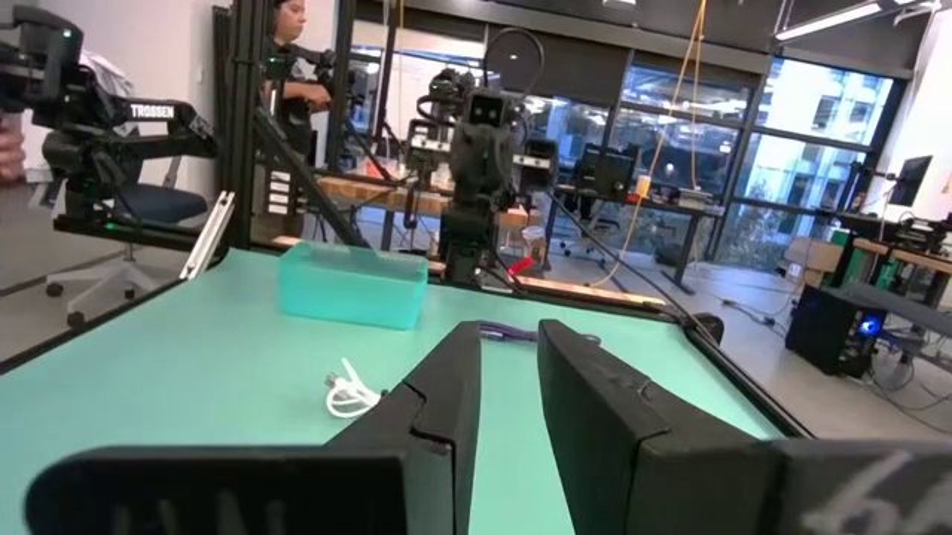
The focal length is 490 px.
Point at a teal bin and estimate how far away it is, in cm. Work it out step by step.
Location: (351, 284)
Opposite edges: (279, 275), (423, 294)
Apparent size = √((423 − 279)² + (294 − 275)²) = 145 px
Actual size ≈ 17.5 cm
Depth = focal length × actual size ÷ apparent size = 490 × 17.5 ÷ 145 = 59.1 cm
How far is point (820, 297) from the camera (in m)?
3.101
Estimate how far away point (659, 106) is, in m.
4.285
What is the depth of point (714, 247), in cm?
459.5
